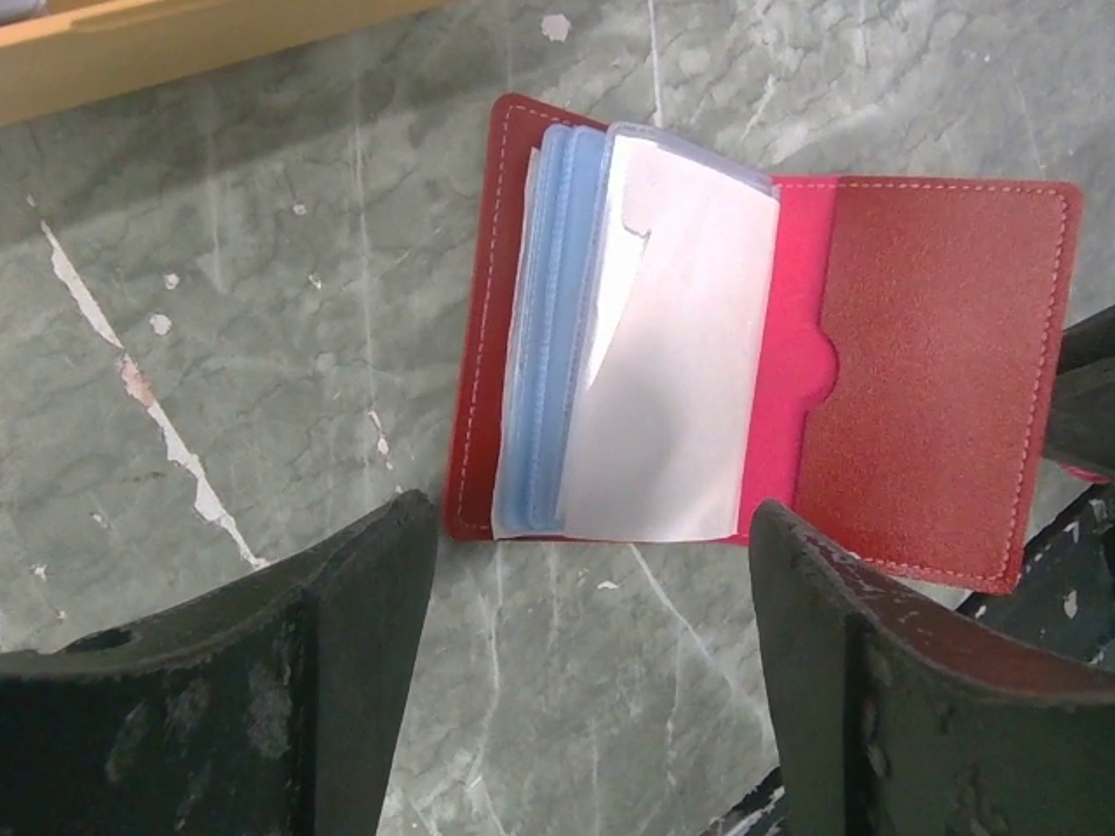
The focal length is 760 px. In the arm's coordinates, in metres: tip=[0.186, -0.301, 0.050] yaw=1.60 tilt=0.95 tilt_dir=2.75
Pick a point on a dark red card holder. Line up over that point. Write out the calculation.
Dark red card holder: pixel (924, 265)
Spot straight below the gripper: (538, 493)
Offset right in the picture ≈ 0.095 m
Offset up in the picture ≈ 0.056 m
Picture right, in the arm's axes = (cos(yaw), sin(yaw)) = (cos(1.60), sin(1.60)) = (-0.029, 1.000)
Picture up, in the arm's axes = (-sin(yaw), cos(yaw)) = (-1.000, -0.029)
Move = offset right × picture right + offset up × picture up = 0.095 × (-0.029, 1.000) + 0.056 × (-1.000, -0.029) = (-0.059, 0.093) m
Goal = tip + move = (0.186, -0.301) + (-0.059, 0.093) = (0.127, -0.208) m
Distance to move = √((-0.059)² + 0.093²) = 0.110 m
Already lined up (within 0.02 m)? 0.110 ≥ 0.02, so no
